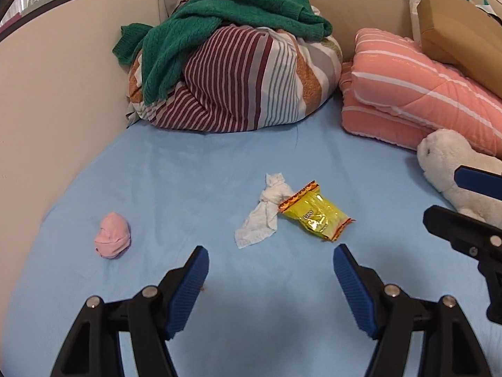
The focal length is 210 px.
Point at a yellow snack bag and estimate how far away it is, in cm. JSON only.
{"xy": [316, 213], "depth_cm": 26.9}
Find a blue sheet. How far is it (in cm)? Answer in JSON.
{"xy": [270, 344], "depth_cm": 18.7}
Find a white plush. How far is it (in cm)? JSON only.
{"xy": [444, 150], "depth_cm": 25.6}
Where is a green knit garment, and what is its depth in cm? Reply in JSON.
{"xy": [192, 29], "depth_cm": 30.7}
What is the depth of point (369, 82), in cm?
29.7
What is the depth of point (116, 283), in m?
0.229
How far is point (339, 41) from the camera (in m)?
0.590
